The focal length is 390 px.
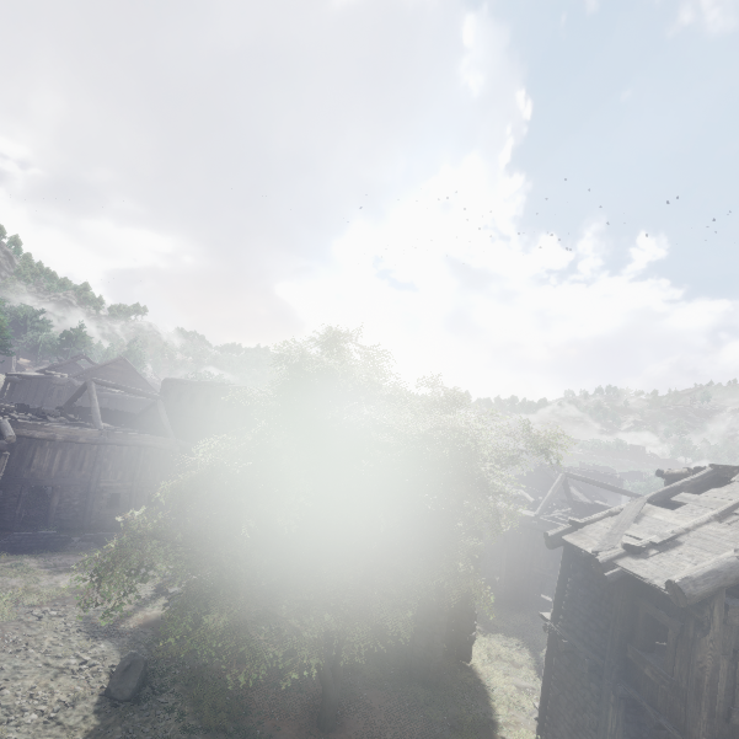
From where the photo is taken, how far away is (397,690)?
13648 millimetres

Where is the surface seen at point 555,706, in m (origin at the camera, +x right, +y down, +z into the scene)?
(5.67, 10.33, 11.68)

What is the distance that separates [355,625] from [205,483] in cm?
487

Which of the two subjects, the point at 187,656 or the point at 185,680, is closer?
the point at 185,680

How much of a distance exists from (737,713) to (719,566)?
2869mm

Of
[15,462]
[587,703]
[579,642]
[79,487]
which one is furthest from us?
[79,487]

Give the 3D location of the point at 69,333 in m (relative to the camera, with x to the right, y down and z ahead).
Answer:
(-46.06, -5.26, 61.08)

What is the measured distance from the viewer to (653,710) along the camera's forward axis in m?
8.67

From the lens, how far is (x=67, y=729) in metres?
9.27

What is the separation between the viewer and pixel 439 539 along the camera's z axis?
10.2 metres

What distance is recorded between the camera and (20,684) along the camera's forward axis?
10241 millimetres

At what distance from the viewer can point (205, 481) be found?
9.48 m

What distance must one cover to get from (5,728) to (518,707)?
1569 cm

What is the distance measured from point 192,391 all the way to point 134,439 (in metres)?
7.95

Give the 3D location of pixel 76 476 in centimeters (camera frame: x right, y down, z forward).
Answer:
(-1729, 640, 2328)

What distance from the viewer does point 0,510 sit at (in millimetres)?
20629

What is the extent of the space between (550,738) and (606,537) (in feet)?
20.9

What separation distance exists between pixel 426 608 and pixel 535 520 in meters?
14.4

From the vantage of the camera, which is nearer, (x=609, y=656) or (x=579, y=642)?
(x=609, y=656)

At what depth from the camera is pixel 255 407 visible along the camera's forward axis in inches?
1430

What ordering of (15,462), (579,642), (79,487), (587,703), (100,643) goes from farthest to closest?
(79,487) → (15,462) → (100,643) → (579,642) → (587,703)

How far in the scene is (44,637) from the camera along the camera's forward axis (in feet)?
40.5

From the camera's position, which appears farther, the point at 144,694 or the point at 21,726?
the point at 144,694
